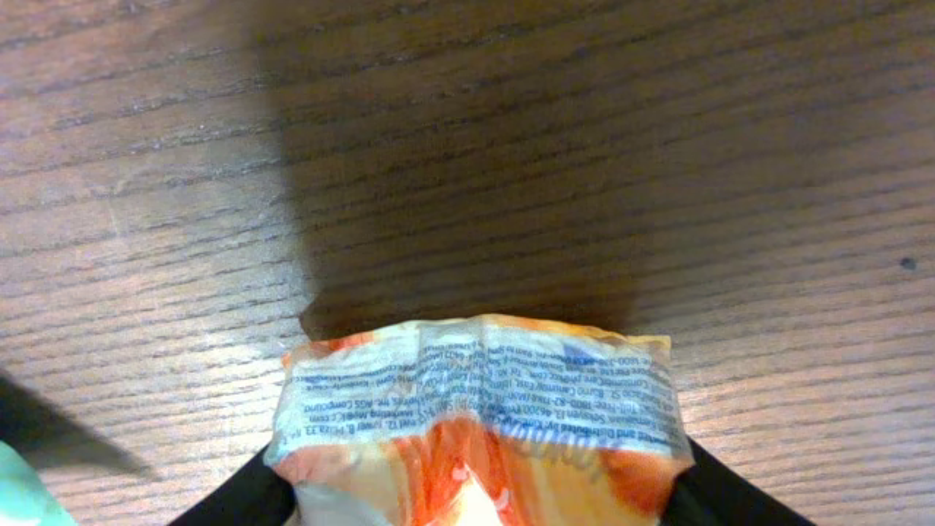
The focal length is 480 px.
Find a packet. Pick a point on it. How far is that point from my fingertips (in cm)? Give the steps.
Where the fingertips would meet: pixel (462, 435), depth ≈ 9.5 cm
Packet: pixel (491, 418), depth ≈ 6.6 cm
Ahead = object depth - fingertip depth = 6.6 - 9.5 = -2.9 cm
Right of the fingertips ≈ 0.4 cm
Down from the fingertips ≈ -1.3 cm
Total distance = sqrt(ahead^2 + right^2 + down^2) = sqrt((-2.9)^2 + 0.4^2 + (-1.3)^2) = 3.2 cm
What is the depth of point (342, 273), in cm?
8.4
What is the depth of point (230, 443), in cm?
10.3
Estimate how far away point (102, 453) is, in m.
0.104
